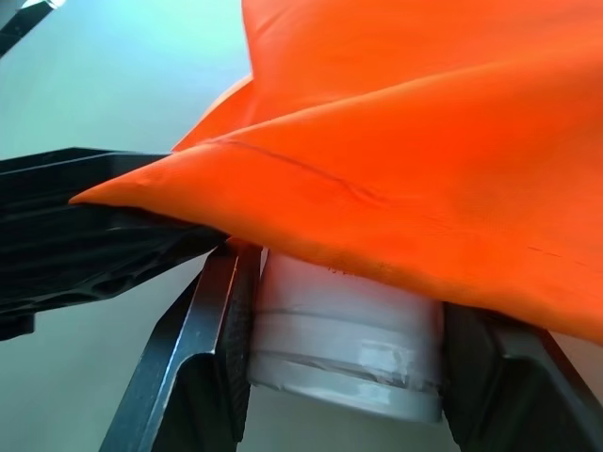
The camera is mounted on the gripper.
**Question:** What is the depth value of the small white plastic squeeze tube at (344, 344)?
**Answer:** roughly 6.6 cm

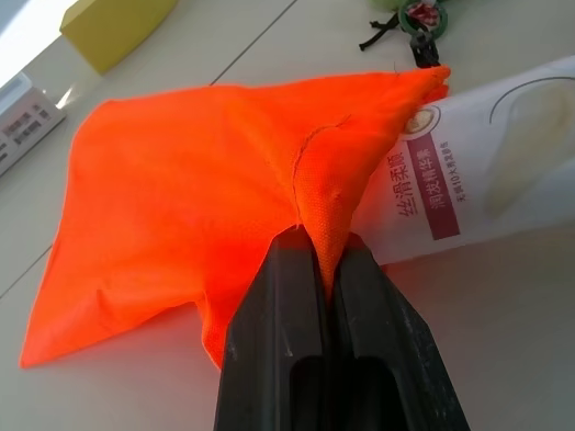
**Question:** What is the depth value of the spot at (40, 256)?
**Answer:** roughly 24.4 cm

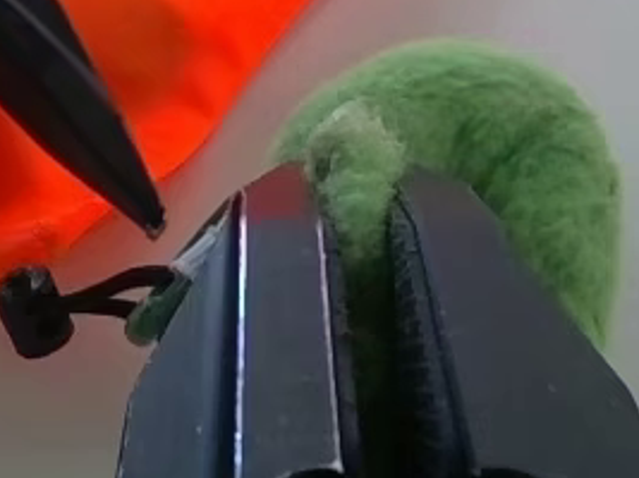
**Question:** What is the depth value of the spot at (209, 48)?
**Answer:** roughly 21.4 cm

